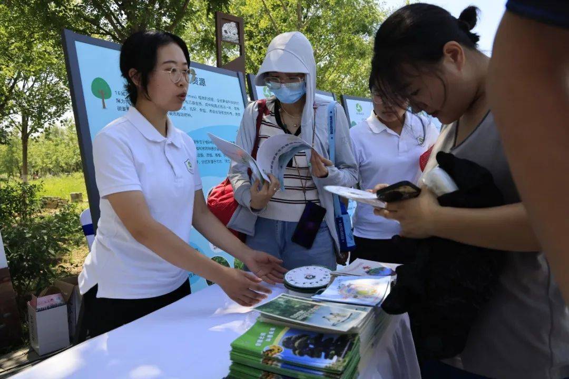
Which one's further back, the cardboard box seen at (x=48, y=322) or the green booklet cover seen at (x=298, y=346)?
Comparing how far the cardboard box seen at (x=48, y=322) and the green booklet cover seen at (x=298, y=346) are from the camera, the farther is the cardboard box.
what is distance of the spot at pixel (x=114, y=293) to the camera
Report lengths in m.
In this image, the depth of the spot at pixel (x=114, y=293) is roughly 1.49 metres.
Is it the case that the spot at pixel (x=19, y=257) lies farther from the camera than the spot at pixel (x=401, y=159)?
yes
